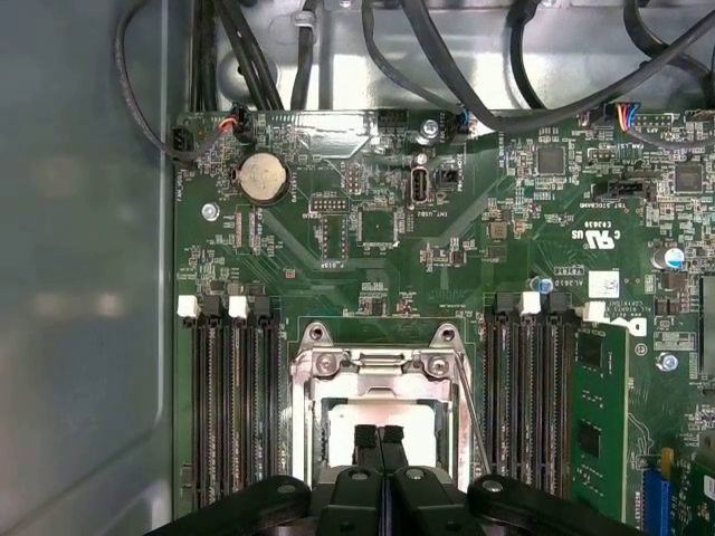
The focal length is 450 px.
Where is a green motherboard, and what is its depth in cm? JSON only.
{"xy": [560, 242], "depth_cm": 18.8}
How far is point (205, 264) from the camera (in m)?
0.19
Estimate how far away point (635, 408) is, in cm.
18.6
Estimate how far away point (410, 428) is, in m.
0.18
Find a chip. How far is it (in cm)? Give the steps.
Position in the image: (688, 173)
Edges: (675, 178), (703, 178)
Apparent size = 703 - 675 = 28 px
True size ≈ 1.2 cm
Depth = focal length * true size / apparent size = 450 * 1.2 / 28 = 19.3 cm
